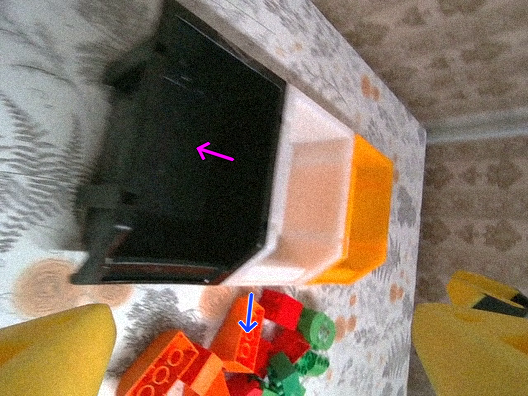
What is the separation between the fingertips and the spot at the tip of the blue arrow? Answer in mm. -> 247
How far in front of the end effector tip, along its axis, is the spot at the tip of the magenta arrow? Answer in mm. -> 220
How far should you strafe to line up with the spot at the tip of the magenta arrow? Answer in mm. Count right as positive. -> -66
